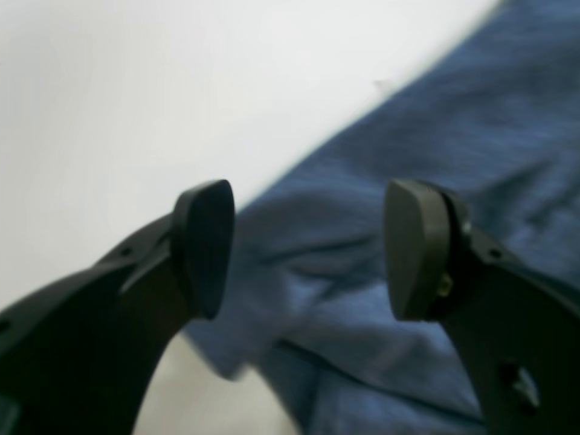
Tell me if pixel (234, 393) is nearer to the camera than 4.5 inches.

Nope

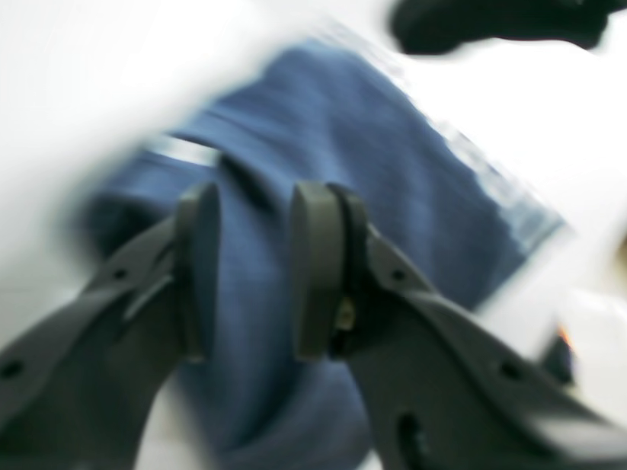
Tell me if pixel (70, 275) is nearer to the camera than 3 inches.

Nope

